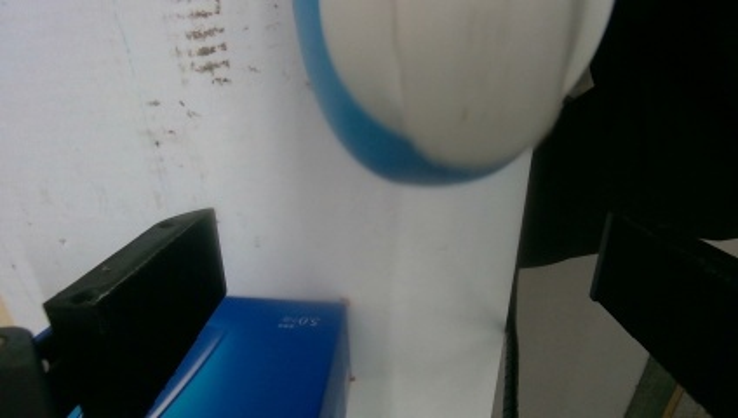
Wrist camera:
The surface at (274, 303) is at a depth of 0.344 metres.
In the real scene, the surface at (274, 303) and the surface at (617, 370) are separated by 1.222 metres, point to point.
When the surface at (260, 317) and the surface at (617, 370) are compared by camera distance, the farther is the surface at (617, 370).
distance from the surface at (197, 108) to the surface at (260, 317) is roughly 0.179 metres
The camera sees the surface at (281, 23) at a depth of 0.262 metres.
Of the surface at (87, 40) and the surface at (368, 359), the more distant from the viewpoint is the surface at (368, 359).
